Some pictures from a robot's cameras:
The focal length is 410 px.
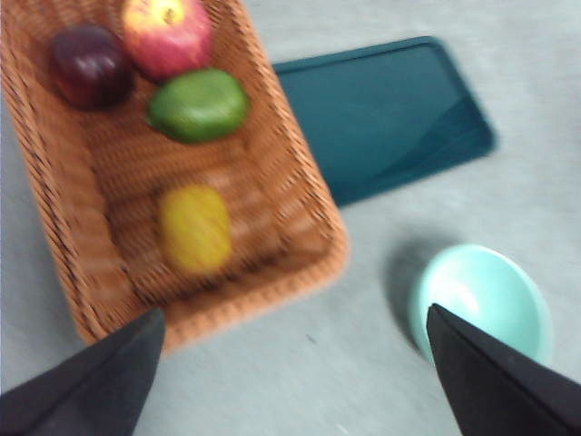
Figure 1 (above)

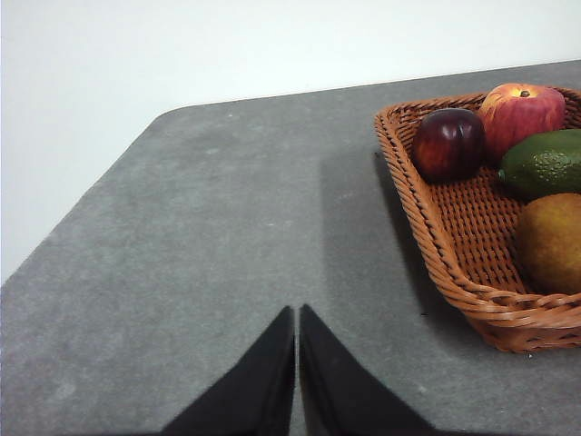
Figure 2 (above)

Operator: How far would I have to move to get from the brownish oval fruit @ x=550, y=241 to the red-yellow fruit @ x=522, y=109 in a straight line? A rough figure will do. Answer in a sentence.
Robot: I'd say 154 mm.
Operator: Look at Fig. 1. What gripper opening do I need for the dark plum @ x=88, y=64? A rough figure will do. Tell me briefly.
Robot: Looks like 56 mm.
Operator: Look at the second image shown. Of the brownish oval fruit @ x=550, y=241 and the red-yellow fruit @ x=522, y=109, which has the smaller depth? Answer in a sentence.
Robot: The brownish oval fruit is closer.
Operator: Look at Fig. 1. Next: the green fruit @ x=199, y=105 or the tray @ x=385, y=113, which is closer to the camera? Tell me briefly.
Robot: Going with the green fruit.
